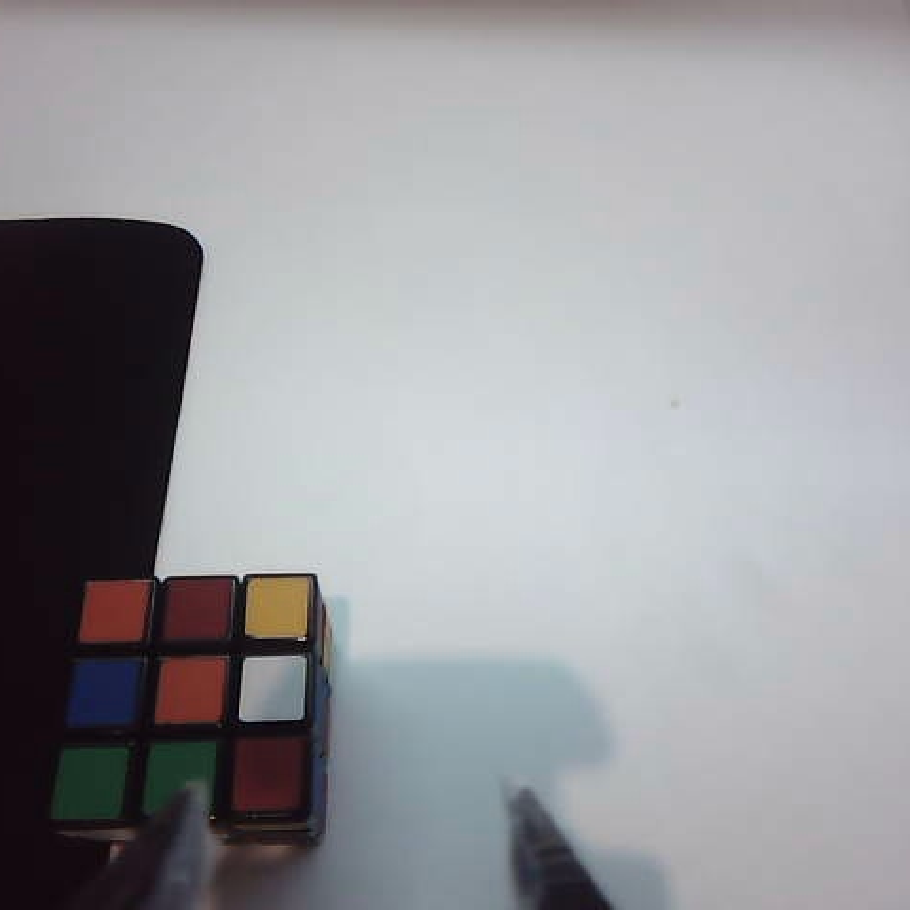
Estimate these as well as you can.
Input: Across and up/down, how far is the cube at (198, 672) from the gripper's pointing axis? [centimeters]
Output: 5.0 cm left and 7.0 cm down
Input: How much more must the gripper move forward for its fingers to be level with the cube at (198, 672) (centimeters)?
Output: approximately 8.4 cm
